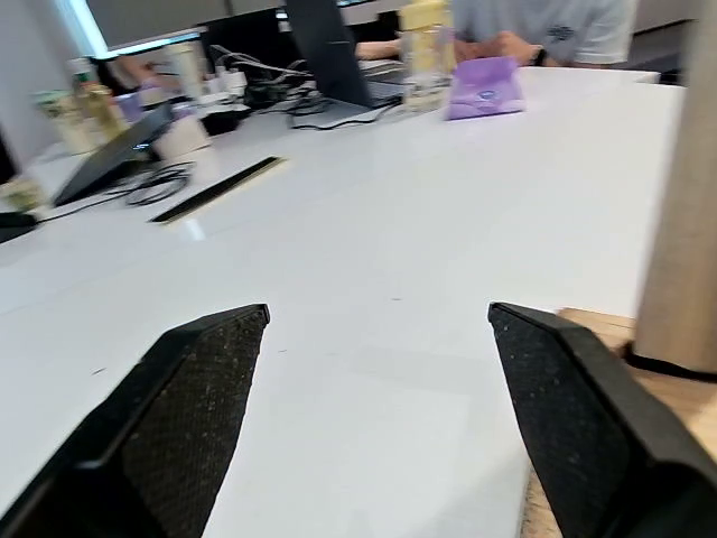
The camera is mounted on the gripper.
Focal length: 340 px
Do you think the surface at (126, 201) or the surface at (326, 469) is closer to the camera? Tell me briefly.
Closer: the surface at (326, 469)
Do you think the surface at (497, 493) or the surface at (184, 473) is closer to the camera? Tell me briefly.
Closer: the surface at (184, 473)
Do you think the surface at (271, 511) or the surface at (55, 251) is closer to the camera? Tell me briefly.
Closer: the surface at (271, 511)
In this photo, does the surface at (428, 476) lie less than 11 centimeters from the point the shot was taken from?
no
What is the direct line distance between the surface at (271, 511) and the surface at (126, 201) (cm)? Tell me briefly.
Best guess: 55.0 centimeters.
